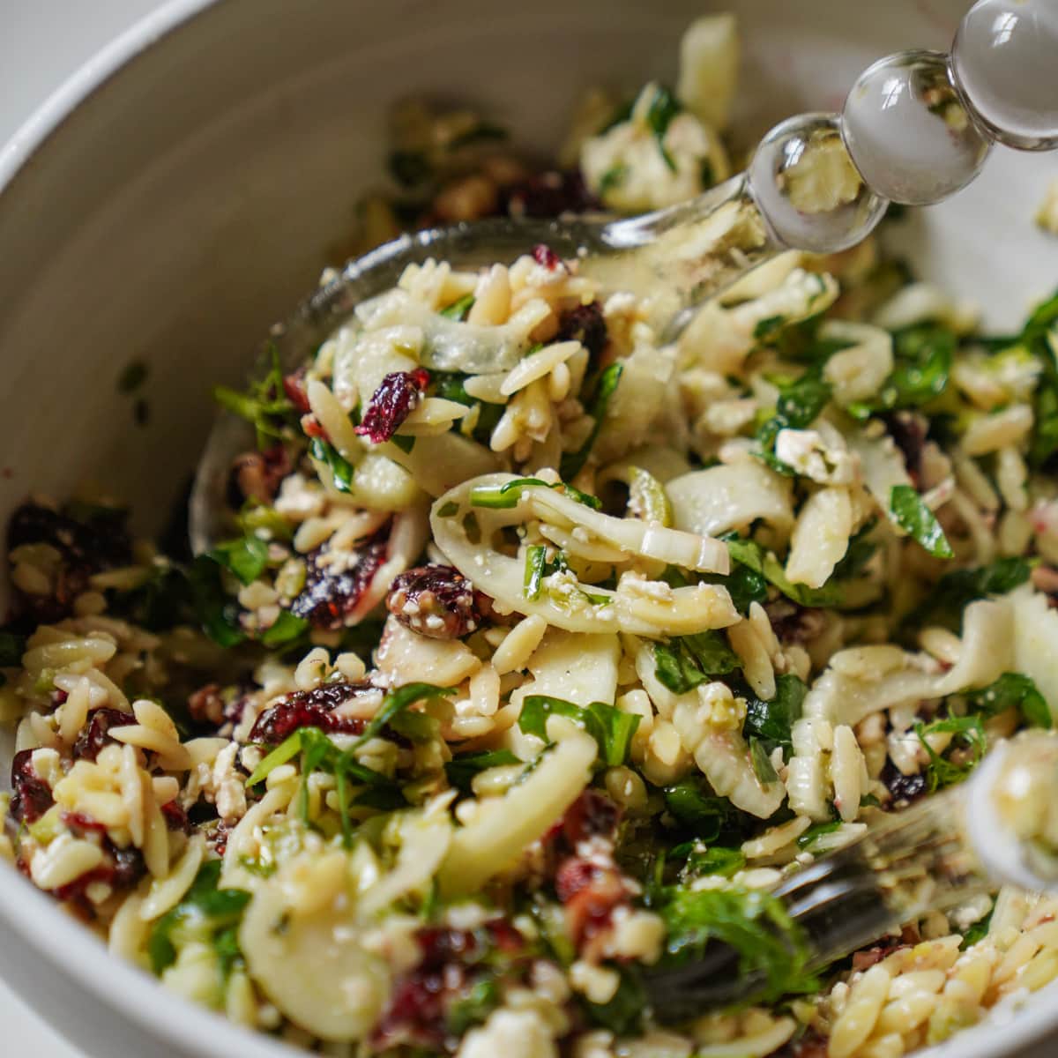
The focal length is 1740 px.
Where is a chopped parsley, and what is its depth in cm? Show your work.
Location: (518, 487)
Endpoints: (470, 493), (598, 497)
Size in the image = √((598 − 470)² + (497 − 493)²) = 128 px
Actual size ≈ 1.7 cm
Depth = focal length × actual size / size in the image = 1740 × 1.7 / 128 = 23.1 cm
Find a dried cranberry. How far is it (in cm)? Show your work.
Location: (309, 713)
Endpoints: (249, 730), (372, 692)
Size in the image = √((372 − 249)² + (730 − 692)²) = 129 px
Actual size ≈ 1.6 cm
Depth = focal length × actual size / size in the image = 1740 × 1.6 / 129 = 21.6 cm
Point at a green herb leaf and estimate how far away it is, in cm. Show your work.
Location: (741, 933)
Endpoints: (666, 901), (815, 982)
Size in the image = √((815 − 666)² + (982 − 901)²) = 170 px
Actual size ≈ 2.0 cm
Depth = focal length × actual size / size in the image = 1740 × 2.0 / 170 = 20.5 cm
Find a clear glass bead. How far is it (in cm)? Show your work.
Location: (912, 129)
Endpoints: (880, 60), (942, 197)
Size in the image = √((942 − 880)² + (197 − 60)²) = 150 px
Actual size ≈ 2.0 cm
Depth = focal length × actual size / size in the image = 1740 × 2.0 / 150 = 23.2 cm
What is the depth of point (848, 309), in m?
0.282
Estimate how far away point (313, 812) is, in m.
0.213
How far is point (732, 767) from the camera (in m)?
0.221
